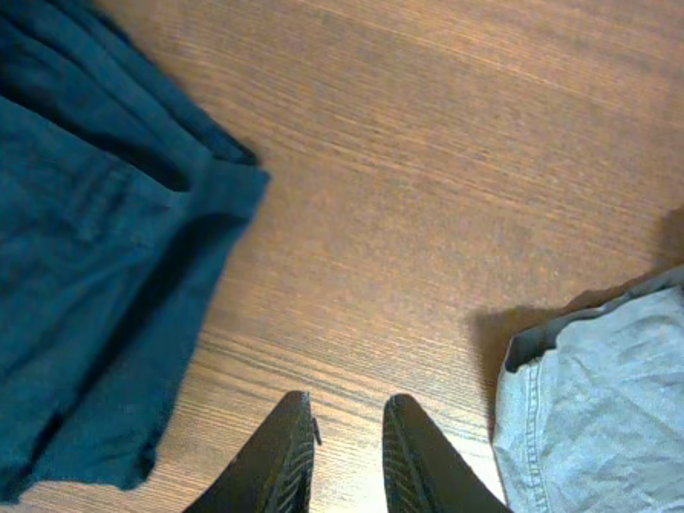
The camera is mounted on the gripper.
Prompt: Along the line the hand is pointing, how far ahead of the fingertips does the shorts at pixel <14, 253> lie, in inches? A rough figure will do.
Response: About 9 in.

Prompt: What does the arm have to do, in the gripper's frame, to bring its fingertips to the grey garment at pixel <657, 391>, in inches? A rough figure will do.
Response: You'd move 9 in to the right, 7 in down and 8 in forward.

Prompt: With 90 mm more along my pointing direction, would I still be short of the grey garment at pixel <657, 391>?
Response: Yes

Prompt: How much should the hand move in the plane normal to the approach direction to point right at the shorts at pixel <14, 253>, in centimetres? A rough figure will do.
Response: The sideways and vertical offset from the gripper's axis to the shorts at pixel <14, 253> is 22 cm to the left and 7 cm down.

